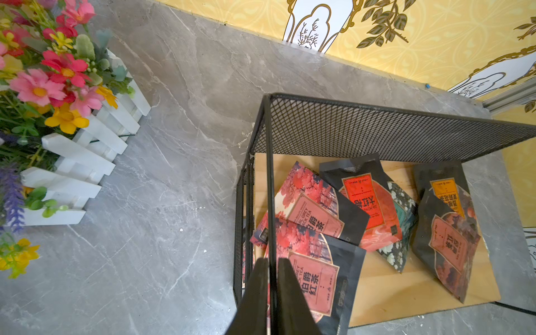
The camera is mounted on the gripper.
gap between jaw tips and the flower planter located at column 84, row 163?
I'd put it at 29.0 centimetres.
